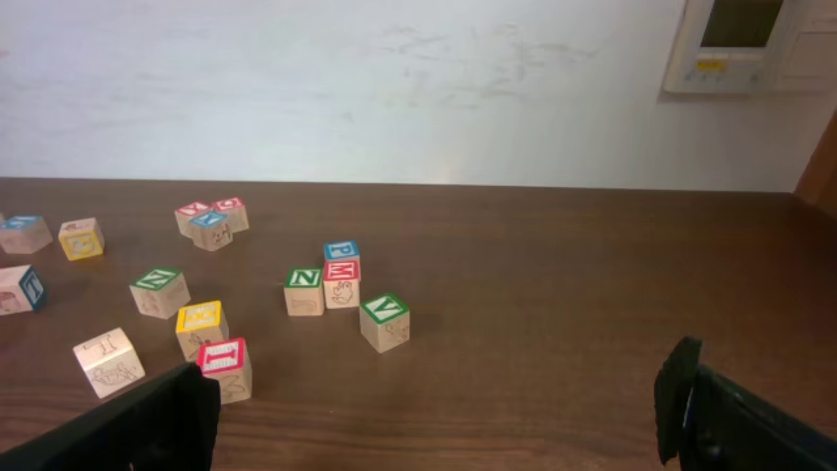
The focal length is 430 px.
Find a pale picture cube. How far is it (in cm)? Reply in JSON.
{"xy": [158, 289], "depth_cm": 35.2}
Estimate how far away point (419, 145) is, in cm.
60.5
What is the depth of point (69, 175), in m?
0.623
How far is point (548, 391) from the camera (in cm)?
30.5
